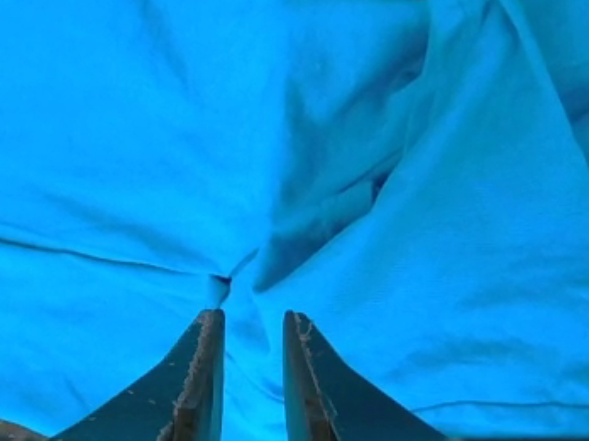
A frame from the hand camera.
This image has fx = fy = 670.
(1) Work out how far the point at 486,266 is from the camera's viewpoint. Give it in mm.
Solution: 241 millimeters.
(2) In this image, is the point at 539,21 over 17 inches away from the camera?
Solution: No.
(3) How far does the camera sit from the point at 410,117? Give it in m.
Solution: 0.237 meters.
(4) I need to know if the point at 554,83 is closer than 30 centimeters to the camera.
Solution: Yes.
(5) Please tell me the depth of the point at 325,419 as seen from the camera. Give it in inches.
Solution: 3.4 inches.
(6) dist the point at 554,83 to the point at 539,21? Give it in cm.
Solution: 2.1 centimeters.
